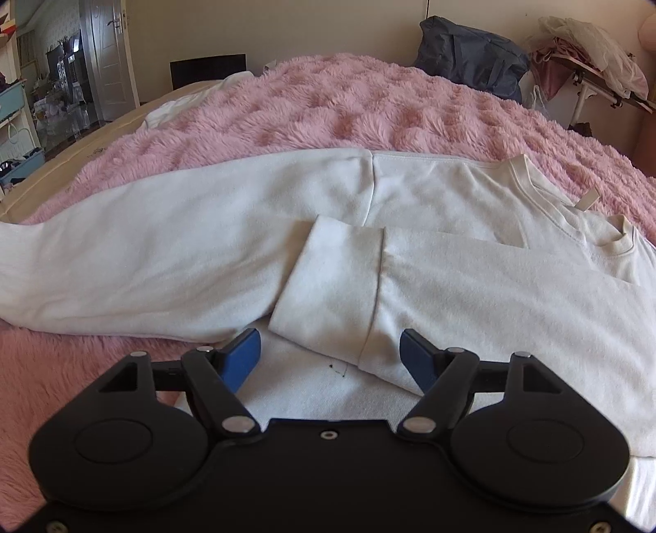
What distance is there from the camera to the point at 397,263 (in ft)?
0.70

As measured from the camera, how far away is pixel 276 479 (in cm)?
4.3

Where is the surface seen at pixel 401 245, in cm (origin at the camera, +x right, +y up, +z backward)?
(5.5, 1.6, -22.6)

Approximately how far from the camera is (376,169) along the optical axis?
29.3 cm

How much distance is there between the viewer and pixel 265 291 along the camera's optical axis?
19.3cm

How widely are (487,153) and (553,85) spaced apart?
4.337 feet

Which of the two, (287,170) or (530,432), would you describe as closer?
(530,432)

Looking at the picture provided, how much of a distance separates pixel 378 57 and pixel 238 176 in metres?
1.51

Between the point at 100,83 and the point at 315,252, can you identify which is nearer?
the point at 315,252

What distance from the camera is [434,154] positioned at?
322 mm

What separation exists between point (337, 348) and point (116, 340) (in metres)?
0.15

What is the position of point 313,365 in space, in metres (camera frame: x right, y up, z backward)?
(-0.008, -0.055, -0.163)

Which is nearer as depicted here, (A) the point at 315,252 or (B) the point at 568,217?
(A) the point at 315,252

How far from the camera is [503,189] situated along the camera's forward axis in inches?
11.11

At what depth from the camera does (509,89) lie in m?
1.02

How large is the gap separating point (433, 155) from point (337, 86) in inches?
10.18

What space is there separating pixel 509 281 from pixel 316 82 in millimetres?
451

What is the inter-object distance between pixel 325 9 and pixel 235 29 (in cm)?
61.2

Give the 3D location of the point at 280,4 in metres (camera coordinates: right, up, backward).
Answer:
(-0.275, 1.509, -1.258)

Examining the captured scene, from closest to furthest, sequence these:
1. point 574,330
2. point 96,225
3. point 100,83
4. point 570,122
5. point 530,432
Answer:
point 530,432
point 574,330
point 96,225
point 570,122
point 100,83

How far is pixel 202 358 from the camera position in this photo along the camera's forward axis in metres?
0.09

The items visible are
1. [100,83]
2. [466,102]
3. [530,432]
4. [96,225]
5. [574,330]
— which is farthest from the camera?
[100,83]

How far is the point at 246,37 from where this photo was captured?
1.46 meters
